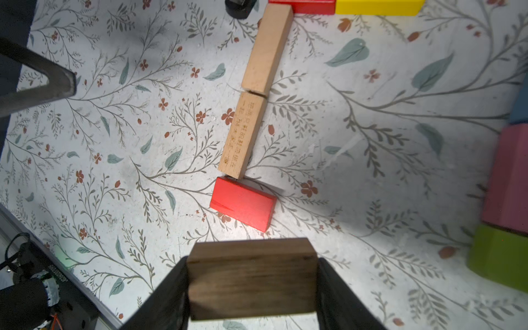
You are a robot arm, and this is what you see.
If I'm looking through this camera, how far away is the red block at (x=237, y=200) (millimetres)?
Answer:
174 mm
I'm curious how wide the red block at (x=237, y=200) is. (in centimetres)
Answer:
3.1 cm
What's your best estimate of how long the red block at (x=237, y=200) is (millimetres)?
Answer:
61 mm
